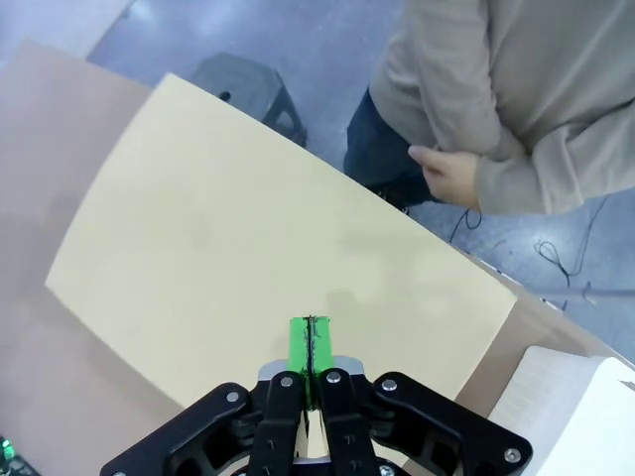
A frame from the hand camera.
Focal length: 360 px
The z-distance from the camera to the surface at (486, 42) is 26 cm.
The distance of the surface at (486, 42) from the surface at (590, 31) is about 10 cm.
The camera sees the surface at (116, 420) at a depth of 36 cm.
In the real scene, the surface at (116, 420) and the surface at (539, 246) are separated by 140 cm, point to point.
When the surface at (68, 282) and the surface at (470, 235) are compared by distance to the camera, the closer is the surface at (68, 282).
